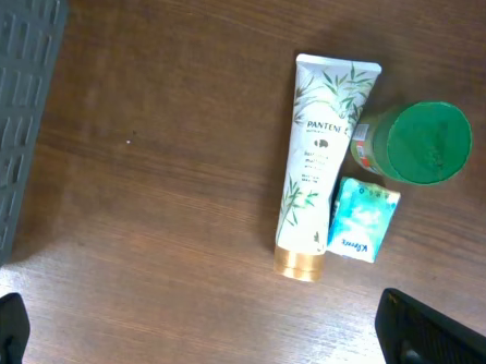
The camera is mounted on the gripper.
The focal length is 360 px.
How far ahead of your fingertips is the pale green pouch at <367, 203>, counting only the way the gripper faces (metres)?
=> Something like 0.224 metres.
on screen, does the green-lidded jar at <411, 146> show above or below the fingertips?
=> The green-lidded jar at <411, 146> appears above the fingertips in the image.
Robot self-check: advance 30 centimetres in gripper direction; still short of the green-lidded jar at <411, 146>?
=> Nope
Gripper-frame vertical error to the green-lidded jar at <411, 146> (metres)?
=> You'd move 0.021 metres down.
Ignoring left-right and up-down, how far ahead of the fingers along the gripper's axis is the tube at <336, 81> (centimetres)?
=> 26.5 centimetres in the pointing direction.
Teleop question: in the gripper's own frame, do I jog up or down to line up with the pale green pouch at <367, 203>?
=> Shift down.
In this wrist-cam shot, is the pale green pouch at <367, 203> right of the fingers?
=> Yep
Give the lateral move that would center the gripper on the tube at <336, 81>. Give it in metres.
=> Something like 0.121 metres right.
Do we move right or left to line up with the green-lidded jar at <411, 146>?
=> Looks like right.
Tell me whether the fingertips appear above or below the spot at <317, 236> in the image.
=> The fingertips appear below the spot at <317, 236> in the image.
